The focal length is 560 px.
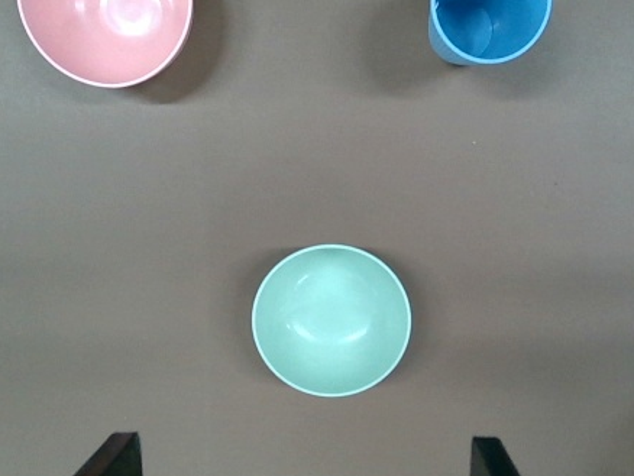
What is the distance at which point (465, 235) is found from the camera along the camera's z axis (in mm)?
510

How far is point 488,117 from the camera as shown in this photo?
49.1 cm

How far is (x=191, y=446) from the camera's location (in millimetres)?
559

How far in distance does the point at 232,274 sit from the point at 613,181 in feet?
1.180

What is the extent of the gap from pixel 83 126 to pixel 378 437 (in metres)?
0.402

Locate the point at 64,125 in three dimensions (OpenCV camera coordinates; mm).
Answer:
(-225, -101, 512)

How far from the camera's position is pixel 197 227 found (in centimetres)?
52.1

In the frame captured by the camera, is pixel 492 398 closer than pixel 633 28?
No

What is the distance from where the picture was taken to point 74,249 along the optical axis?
530 millimetres

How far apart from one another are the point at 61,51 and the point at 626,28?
0.476m

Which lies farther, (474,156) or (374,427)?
(374,427)

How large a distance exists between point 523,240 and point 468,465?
23.1 cm

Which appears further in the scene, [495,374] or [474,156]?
[495,374]

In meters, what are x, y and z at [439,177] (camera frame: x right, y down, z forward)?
(0.111, -0.055, 0.502)

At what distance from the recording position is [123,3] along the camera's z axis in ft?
1.599

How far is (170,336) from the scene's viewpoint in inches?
21.28

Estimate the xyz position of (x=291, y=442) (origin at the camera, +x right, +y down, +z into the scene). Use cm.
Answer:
(-2.5, 20.2, 55.3)

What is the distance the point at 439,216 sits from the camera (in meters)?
0.508

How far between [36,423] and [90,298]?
0.142 meters

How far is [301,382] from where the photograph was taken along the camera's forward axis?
0.498 meters

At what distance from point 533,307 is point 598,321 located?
0.065m
